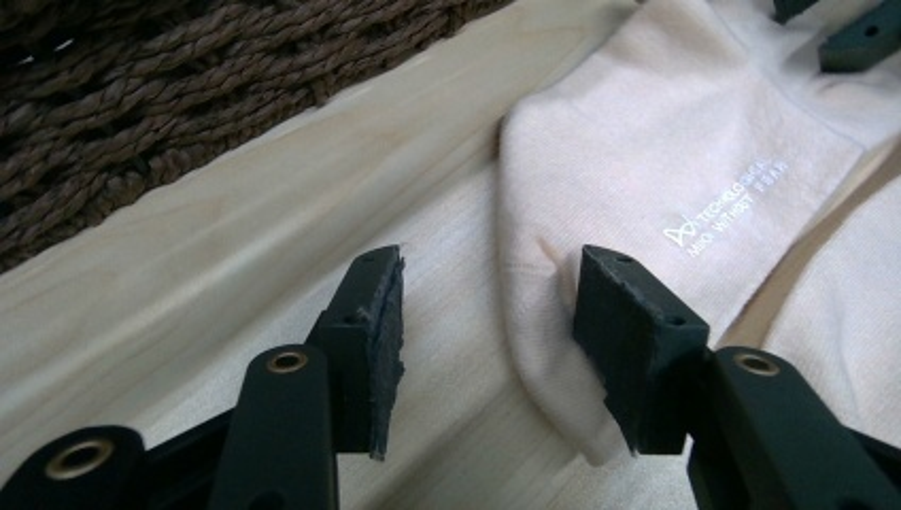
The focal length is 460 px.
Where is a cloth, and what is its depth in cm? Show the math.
Pixel: (693, 149)
Edges: (556, 85), (766, 275)
Apparent size = sqrt((766 - 556)**2 + (275 - 85)**2) = 283 px
Actual size ~ 7.7 cm
Distance = focal length * actual size / apparent size = 460 * 7.7 / 283 = 12.5 cm
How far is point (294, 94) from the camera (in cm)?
12.9
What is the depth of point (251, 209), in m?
0.124
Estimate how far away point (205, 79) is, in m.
0.110
